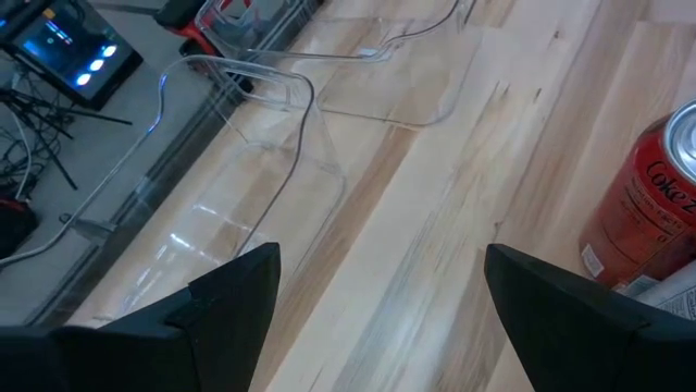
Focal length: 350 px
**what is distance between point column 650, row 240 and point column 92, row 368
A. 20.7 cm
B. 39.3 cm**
A

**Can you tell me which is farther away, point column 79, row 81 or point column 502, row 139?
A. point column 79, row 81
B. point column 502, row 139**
A

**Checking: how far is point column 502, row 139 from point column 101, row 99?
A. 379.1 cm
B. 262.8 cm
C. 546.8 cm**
B

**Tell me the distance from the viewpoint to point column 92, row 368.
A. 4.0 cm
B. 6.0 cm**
A

